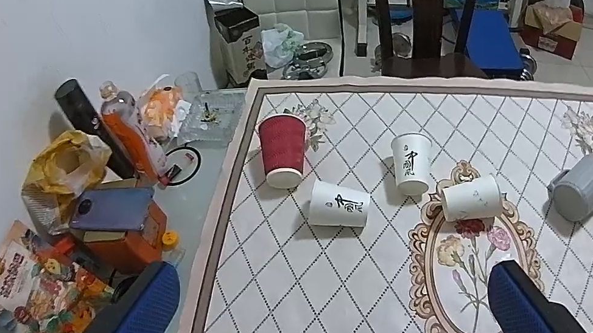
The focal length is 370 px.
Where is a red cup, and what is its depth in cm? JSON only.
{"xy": [281, 149], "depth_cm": 63.3}
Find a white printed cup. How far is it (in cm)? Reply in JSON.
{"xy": [410, 161], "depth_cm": 60.2}
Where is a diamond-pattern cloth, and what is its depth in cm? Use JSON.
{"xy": [366, 312], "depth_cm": 50.2}
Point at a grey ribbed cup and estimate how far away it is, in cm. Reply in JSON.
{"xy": [581, 185], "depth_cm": 51.2}
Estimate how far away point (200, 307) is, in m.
0.520
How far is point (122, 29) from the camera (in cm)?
72.1
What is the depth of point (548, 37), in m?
2.001
